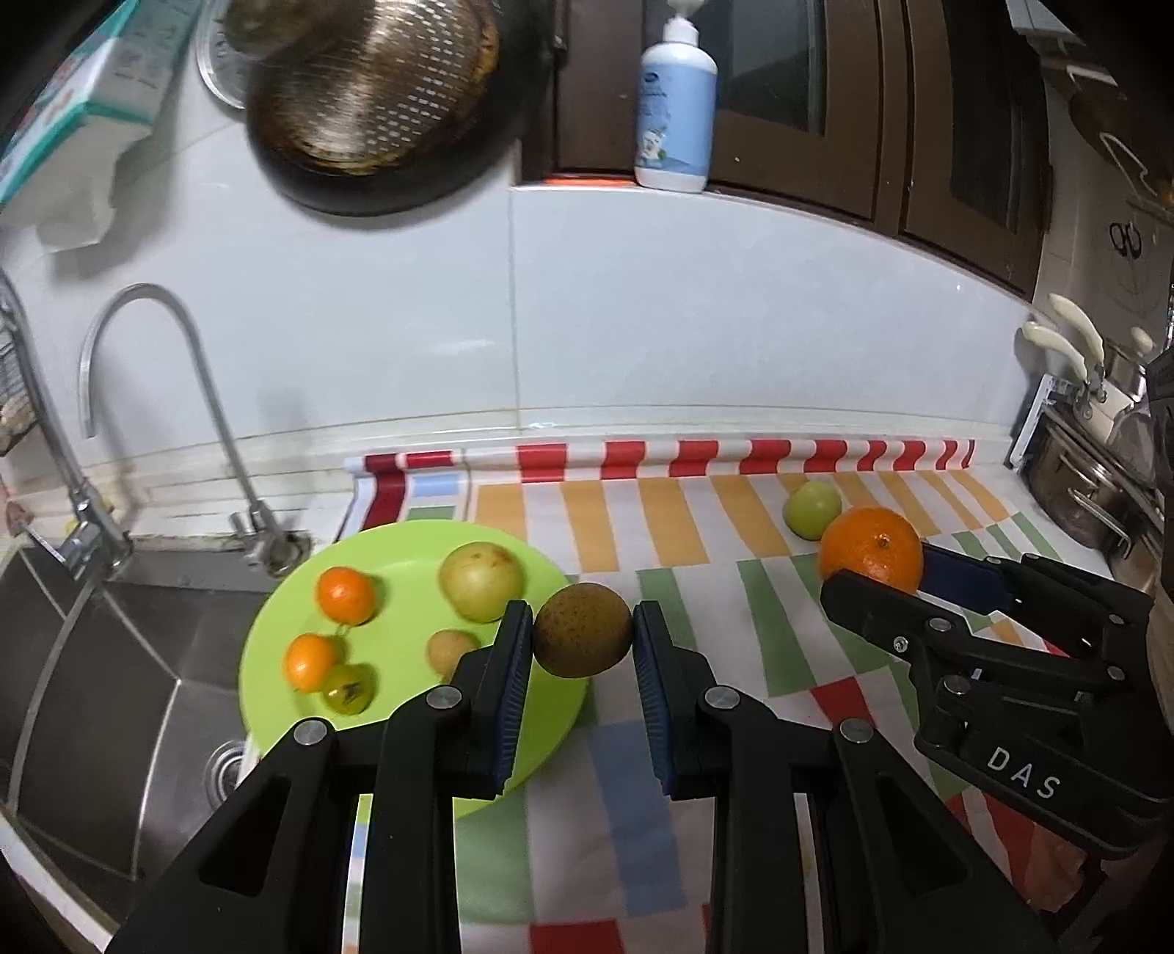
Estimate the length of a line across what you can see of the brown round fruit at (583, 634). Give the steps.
Physical size ~ 2.6 cm
Endpoints: (583, 582), (583, 678)
Apparent size = 678 - 582 = 96 px
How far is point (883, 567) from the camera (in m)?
0.13
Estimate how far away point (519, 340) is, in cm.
33.9
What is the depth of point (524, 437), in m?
0.38
